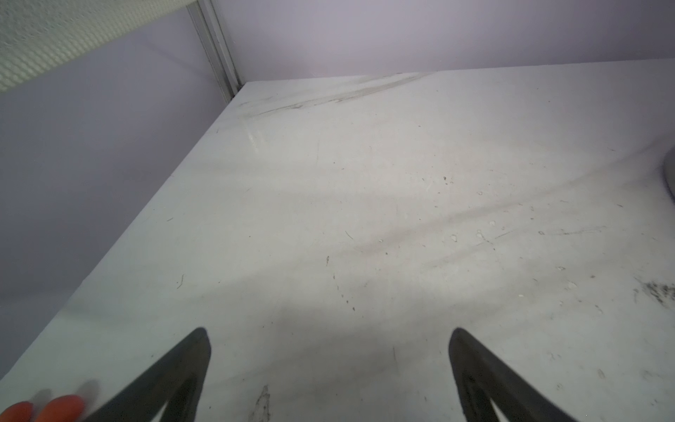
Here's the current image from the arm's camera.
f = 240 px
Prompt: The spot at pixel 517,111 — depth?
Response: 26.8 cm.

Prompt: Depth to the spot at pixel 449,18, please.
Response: 32.8 cm.

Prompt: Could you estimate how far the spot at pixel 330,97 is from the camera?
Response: 34.4 cm.

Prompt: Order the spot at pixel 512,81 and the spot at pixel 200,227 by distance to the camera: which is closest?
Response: The spot at pixel 200,227.

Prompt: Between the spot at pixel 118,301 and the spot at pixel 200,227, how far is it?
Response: 7.6 cm.

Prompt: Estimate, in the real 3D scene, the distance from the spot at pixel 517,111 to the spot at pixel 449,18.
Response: 16.2 cm.

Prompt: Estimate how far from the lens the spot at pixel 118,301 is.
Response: 18.3 cm.

